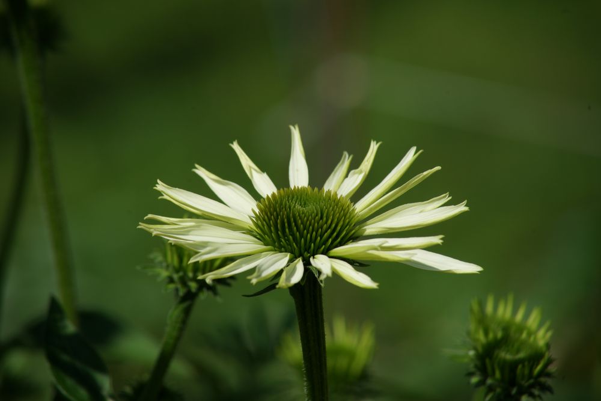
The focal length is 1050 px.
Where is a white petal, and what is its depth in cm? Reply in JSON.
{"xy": [199, 234], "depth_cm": 28.5}
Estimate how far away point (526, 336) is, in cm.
32.1
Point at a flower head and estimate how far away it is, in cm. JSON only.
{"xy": [308, 222], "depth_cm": 29.2}
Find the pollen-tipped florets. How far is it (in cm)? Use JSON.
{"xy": [305, 221], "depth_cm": 29.5}
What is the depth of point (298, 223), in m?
0.30
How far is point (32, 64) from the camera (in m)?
0.34
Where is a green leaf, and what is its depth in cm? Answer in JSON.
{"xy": [262, 291], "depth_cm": 27.3}
